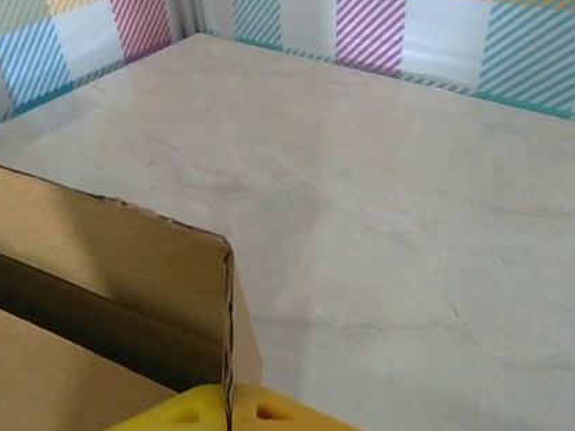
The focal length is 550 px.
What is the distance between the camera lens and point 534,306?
0.336 metres

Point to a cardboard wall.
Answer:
(230, 337)

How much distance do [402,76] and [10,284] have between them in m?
0.544

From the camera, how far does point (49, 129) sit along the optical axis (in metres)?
0.565

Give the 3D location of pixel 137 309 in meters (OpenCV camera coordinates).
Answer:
(-0.036, 0.023, 0.129)

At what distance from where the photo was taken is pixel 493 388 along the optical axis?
294mm

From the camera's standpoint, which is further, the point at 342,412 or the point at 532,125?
the point at 532,125

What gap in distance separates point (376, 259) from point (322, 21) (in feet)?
1.259

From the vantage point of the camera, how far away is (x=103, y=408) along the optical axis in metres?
0.119

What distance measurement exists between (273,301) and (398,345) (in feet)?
0.263

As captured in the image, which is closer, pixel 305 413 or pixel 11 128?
pixel 305 413

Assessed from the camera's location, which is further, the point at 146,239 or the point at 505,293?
the point at 505,293

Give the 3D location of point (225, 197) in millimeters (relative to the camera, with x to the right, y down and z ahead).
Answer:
(-52, -15, 443)

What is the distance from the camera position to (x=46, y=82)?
67.0 centimetres

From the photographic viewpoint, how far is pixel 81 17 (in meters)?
0.676

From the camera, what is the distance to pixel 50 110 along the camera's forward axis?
1.981 ft

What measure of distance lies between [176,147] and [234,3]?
0.317 meters

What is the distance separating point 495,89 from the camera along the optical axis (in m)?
0.561
